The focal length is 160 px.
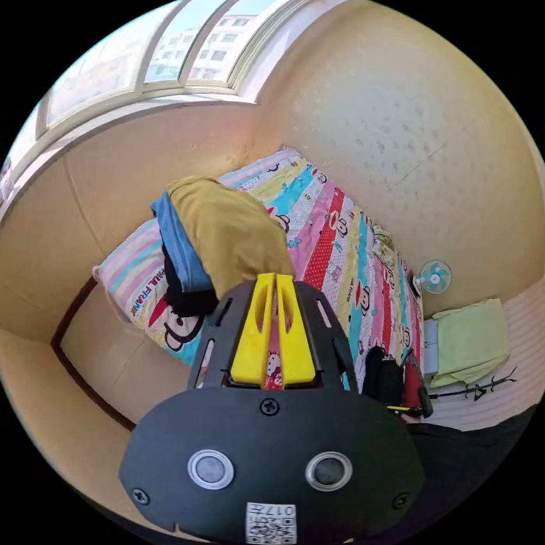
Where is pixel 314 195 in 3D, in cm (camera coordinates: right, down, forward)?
(30.0, -56.0, 109.9)

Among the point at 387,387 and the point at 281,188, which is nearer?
the point at 387,387

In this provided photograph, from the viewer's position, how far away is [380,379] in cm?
61.9

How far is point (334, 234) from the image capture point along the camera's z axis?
99.7 centimetres

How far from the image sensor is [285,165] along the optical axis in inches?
43.66

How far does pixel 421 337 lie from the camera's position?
1.083 metres

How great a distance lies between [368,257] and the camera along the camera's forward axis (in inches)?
43.47

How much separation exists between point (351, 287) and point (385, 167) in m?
1.118

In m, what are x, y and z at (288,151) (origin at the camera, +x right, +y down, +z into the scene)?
(0.133, -1.095, 1.253)

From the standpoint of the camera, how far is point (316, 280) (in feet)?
2.494

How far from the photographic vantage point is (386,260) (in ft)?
3.936

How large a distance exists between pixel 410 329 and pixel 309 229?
1.205 m

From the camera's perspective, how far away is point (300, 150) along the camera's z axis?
4.292ft

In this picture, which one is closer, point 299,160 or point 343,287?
point 343,287

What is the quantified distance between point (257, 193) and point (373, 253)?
1010 mm

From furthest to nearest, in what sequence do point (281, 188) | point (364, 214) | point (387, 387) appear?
point (364, 214)
point (281, 188)
point (387, 387)

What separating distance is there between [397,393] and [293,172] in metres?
1.635

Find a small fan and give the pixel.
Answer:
(435, 277)
